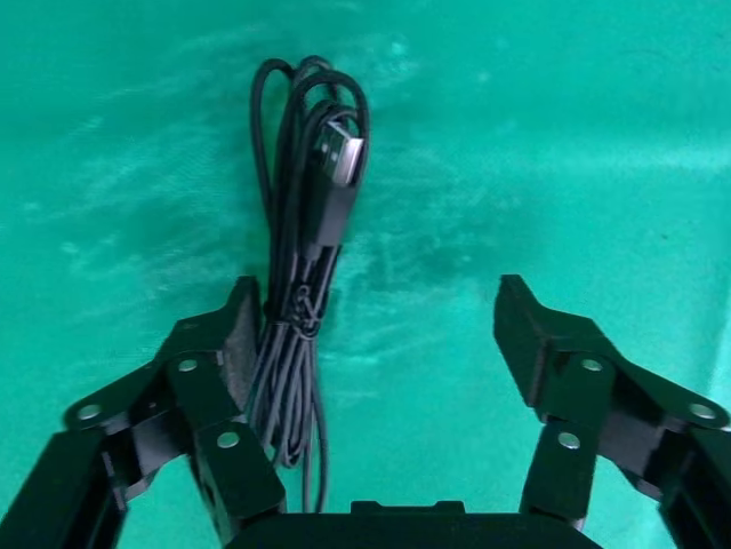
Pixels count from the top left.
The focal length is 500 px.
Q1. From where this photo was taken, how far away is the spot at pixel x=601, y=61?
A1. 0.148 m.

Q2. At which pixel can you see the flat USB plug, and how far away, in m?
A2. x=342, y=160, 0.136 m

